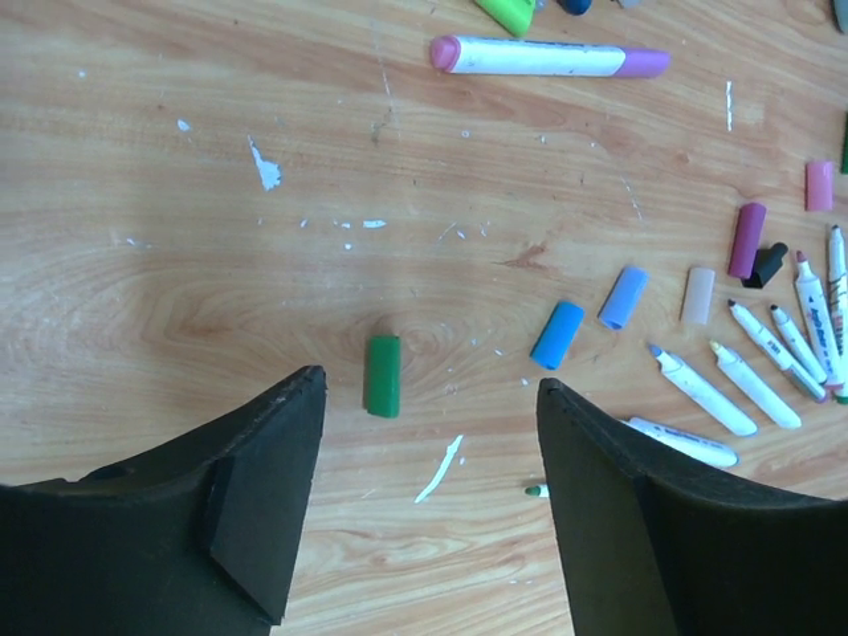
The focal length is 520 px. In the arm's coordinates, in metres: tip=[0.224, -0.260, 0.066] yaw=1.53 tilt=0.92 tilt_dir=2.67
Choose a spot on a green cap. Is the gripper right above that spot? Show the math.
Green cap: at (384, 347)
Where the gripper would land: (363, 362)
Gap right in the picture ≈ 0.007 m
Gap up in the picture ≈ 0.006 m
Picture right, in the arm's axes = (cos(yaw), sin(yaw)) = (cos(1.53), sin(1.53)) = (0.041, 0.999)
Picture up, in the arm's axes = (-sin(yaw), cos(yaw)) = (-0.999, 0.041)
Move = gap right × picture right + gap up × picture up = 0.007 × (0.041, 0.999) + 0.006 × (-0.999, 0.041) = (-0.006, 0.007) m
New position = tip + move = (0.224, -0.260) + (-0.006, 0.007) = (0.218, -0.253) m
Distance to move = √((-0.006)² + 0.007²) = 0.009 m
Lined up (within 0.02 m)? 0.009 < 0.02, so yes
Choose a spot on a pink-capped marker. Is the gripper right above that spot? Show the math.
Pink-capped marker: at (455, 53)
Where the gripper would land: (363, 362)
Gap right in the picture ≈ 0.028 m
Gap up in the picture ≈ 0.115 m
Picture right, in the arm's axes = (cos(yaw), sin(yaw)) = (cos(1.53), sin(1.53)) = (0.041, 0.999)
Picture up, in the arm's axes = (-sin(yaw), cos(yaw)) = (-0.999, 0.041)
Move = gap right × picture right + gap up × picture up = 0.028 × (0.041, 0.999) + 0.115 × (-0.999, 0.041) = (-0.114, 0.033) m
New position = tip + move = (0.224, -0.260) + (-0.114, 0.033) = (0.110, -0.227) m
Distance to move = √((-0.114)² + 0.033²) = 0.119 m
Lined up (within 0.02 m)? 0.119 ≥ 0.02, so no
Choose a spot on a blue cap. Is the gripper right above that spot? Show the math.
Blue cap: at (561, 330)
Where the gripper would land: (363, 362)
Gap right in the picture ≈ 0.092 m
Gap up in the picture ≈ 0.011 m
Picture right, in the arm's axes = (cos(yaw), sin(yaw)) = (cos(1.53), sin(1.53)) = (0.041, 0.999)
Picture up, in the arm's axes = (-sin(yaw), cos(yaw)) = (-0.999, 0.041)
Move = gap right × picture right + gap up × picture up = 0.092 × (0.041, 0.999) + 0.011 × (-0.999, 0.041) = (-0.007, 0.092) m
New position = tip + move = (0.224, -0.260) + (-0.007, 0.092) = (0.217, -0.168) m
Distance to move = √((-0.007)² + 0.092²) = 0.092 m
Lined up (within 0.02 m)? 0.092 ≥ 0.02, so no
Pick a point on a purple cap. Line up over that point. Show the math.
Purple cap: at (751, 215)
Where the gripper would land: (363, 362)
Gap right in the picture ≈ 0.227 m
Gap up in the picture ≈ 0.074 m
Picture right, in the arm's axes = (cos(yaw), sin(yaw)) = (cos(1.53), sin(1.53)) = (0.041, 0.999)
Picture up, in the arm's axes = (-sin(yaw), cos(yaw)) = (-0.999, 0.041)
Move = gap right × picture right + gap up × picture up = 0.227 × (0.041, 0.999) + 0.074 × (-0.999, 0.041) = (-0.065, 0.230) m
New position = tip + move = (0.224, -0.260) + (-0.065, 0.230) = (0.159, -0.030) m
Distance to move = √((-0.065)² + 0.230²) = 0.239 m
Lined up to begin with (within 0.02 m)? 0.239 ≥ 0.02, so no
